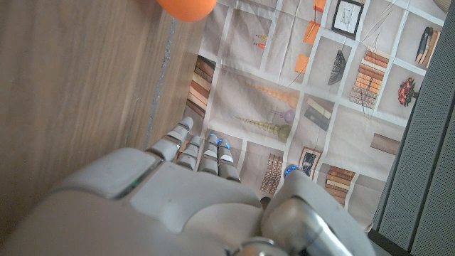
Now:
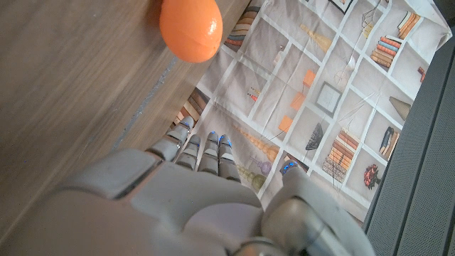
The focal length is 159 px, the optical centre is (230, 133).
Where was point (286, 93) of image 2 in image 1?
[296, 28]
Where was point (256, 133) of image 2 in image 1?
[272, 84]
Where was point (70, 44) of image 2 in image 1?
[78, 37]
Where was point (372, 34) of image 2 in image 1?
out of view
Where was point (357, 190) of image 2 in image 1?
[392, 112]
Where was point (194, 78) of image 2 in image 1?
[194, 45]
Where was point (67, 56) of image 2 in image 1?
[81, 52]
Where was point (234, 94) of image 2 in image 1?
[239, 49]
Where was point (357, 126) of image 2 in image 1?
[385, 40]
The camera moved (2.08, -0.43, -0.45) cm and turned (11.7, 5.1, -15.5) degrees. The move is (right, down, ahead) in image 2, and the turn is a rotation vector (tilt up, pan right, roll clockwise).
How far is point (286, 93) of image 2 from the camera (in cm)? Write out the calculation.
Same point in image 1: (296, 28)
Lens distortion: small, but non-square pixels can throw off triangulation
Estimated depth ≈ 60.0 cm
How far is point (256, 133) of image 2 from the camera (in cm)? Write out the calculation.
Same point in image 1: (272, 84)
Lens distortion: small
Without the rotation = (272, 84) rotated by (-11.7, -5.1, 15.5) degrees = (263, 128)
Parallax in x = 263 − 256 = 7 px, too small to triangulate
Estimated depth ≈ 57.6 cm
